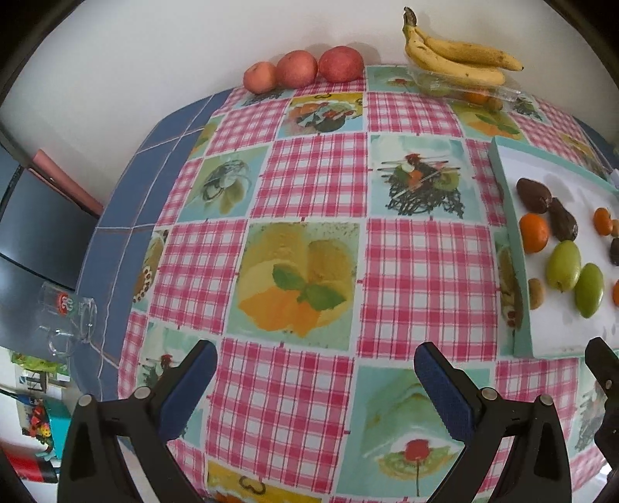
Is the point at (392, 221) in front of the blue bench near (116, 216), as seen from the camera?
yes
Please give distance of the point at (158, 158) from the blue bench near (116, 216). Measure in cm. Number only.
14.7
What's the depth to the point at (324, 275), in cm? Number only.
20.5
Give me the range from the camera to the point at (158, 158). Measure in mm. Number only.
372
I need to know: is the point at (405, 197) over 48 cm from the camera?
no
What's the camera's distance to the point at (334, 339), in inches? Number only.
7.2
